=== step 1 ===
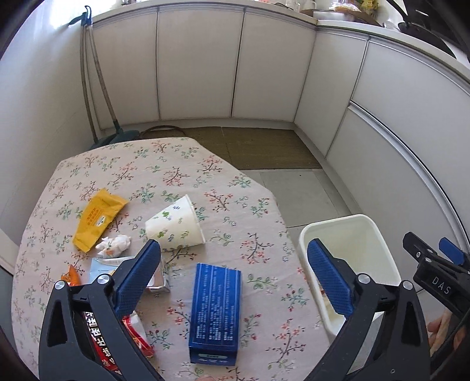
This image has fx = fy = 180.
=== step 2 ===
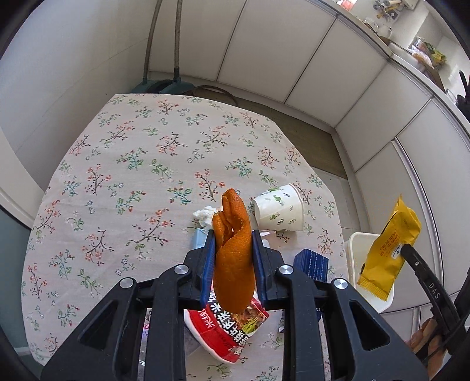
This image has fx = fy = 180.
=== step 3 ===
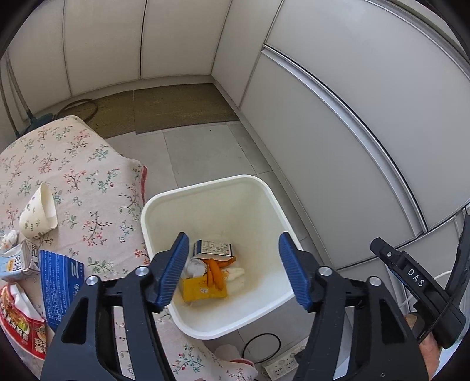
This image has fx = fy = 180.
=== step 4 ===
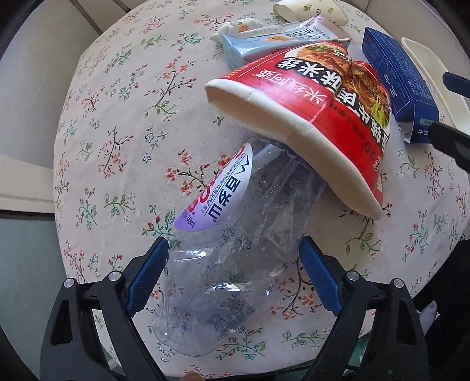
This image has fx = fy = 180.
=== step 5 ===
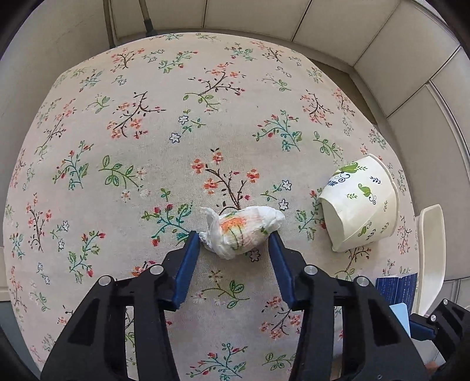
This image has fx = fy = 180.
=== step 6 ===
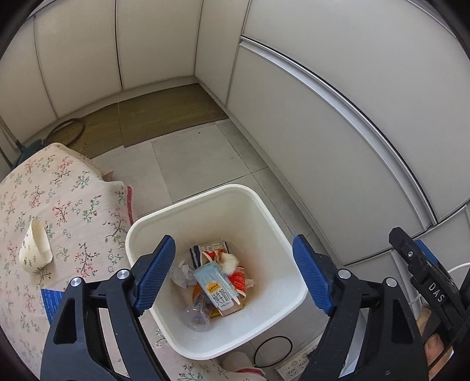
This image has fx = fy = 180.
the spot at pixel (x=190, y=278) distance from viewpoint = 39 cm
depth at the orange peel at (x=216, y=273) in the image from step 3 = 41 cm
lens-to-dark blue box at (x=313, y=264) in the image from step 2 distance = 24 cm
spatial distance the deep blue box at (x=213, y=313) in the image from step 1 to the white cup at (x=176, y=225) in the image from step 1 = 13 cm
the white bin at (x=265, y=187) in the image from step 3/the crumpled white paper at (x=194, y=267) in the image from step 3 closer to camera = the white bin
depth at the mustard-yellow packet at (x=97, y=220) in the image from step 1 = 26 cm
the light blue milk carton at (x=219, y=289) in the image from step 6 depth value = 33 cm
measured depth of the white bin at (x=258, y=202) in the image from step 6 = 29 cm
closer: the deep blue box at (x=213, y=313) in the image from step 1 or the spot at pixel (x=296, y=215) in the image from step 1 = the deep blue box at (x=213, y=313) in the image from step 1
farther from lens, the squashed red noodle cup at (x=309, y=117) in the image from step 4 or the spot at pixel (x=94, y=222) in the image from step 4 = the spot at pixel (x=94, y=222) in the image from step 4
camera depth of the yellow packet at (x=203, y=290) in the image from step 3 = 37 cm
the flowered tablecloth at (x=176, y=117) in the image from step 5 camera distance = 14 cm
